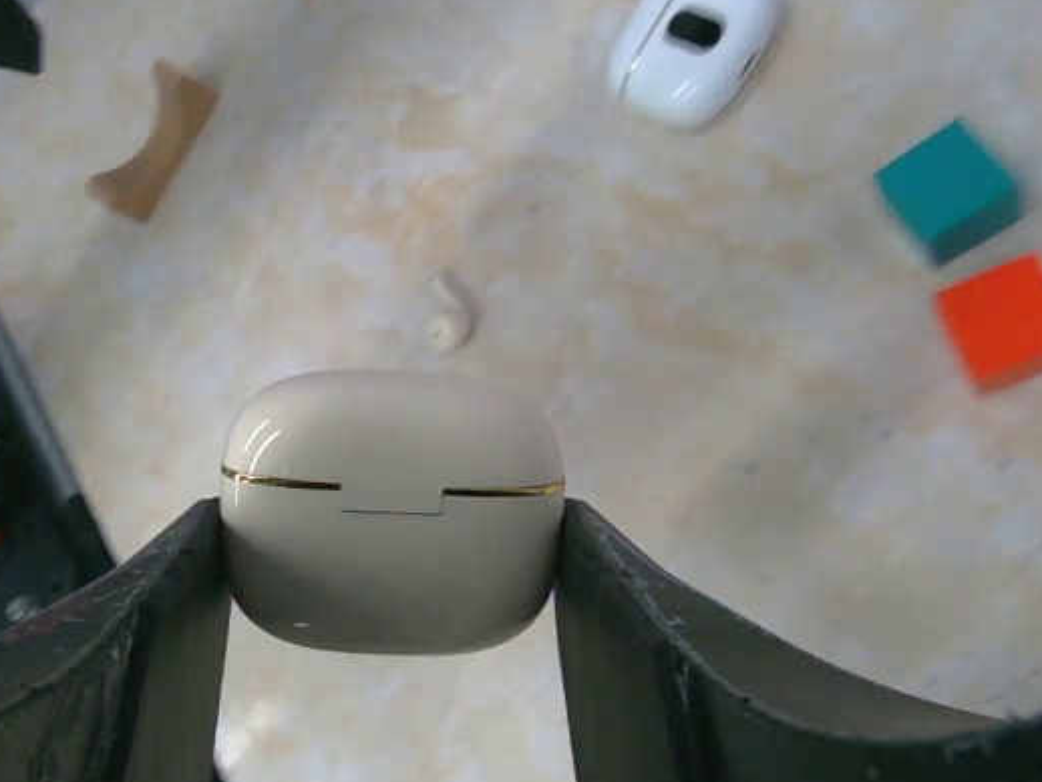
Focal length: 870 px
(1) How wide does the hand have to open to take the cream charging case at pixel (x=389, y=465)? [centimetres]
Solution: ~5.1 centimeters
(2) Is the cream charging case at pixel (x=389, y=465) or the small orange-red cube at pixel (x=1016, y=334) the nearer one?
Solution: The cream charging case
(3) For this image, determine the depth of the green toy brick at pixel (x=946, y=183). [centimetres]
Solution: ~22.5 centimeters
